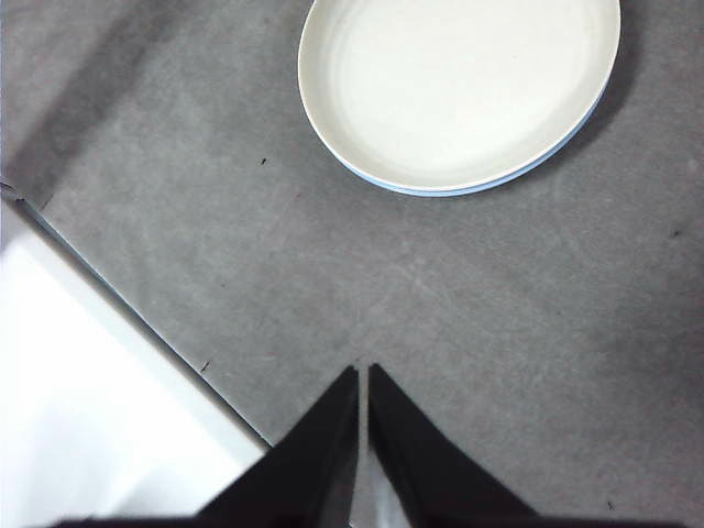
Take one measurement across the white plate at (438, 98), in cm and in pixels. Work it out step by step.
Physical span ≈ 18.7 cm
Edge pixels: (301, 97), (598, 97)
Span in pixels = 598 - 301 = 297 px
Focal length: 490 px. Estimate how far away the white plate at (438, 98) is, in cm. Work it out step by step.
Distance from the camera = focal length × physical span / span in pixels = 490 × 18.7 / 297 = 30.9 cm
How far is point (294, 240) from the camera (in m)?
0.358
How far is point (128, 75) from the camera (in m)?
0.439
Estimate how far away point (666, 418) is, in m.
0.267
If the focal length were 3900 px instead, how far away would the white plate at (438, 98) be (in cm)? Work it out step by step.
Distance from the camera = focal length × physical span / span in pixels = 3900 × 18.7 / 297 = 245.6 cm
